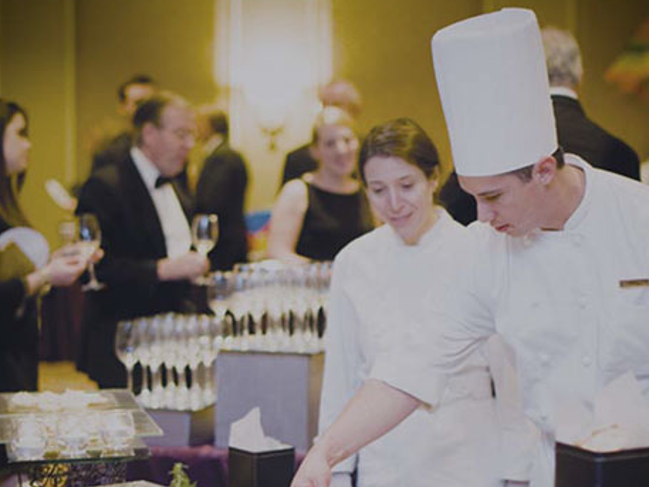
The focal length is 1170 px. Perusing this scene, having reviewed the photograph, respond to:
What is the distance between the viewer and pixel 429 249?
2668 millimetres

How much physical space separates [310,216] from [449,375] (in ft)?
7.10

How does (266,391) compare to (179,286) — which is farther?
(179,286)

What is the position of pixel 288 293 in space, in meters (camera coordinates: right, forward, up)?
(-0.10, 3.31, -0.14)

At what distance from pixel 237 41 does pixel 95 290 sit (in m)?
5.38

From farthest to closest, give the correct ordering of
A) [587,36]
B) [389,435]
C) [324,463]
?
[587,36], [389,435], [324,463]

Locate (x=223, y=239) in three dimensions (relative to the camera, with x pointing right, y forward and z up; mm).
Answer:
(-444, 5145, 19)

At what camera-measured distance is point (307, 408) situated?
3.06m

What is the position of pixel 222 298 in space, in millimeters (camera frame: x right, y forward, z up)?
(-287, 3280, -156)

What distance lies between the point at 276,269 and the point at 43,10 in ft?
20.5

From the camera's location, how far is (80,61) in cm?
894

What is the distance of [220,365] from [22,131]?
1081 millimetres

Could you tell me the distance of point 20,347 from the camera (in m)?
3.54

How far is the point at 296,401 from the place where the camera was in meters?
3.08

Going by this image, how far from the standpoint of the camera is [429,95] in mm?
8888

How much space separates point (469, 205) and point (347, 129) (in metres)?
1.13

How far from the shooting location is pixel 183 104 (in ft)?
12.9

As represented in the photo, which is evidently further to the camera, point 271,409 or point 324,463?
point 271,409

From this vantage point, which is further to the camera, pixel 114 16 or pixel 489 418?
pixel 114 16

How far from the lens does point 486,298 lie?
78.5 inches

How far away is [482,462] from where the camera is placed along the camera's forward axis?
99.9 inches

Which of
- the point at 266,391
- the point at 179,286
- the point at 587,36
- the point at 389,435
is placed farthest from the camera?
the point at 587,36

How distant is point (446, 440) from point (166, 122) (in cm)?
175
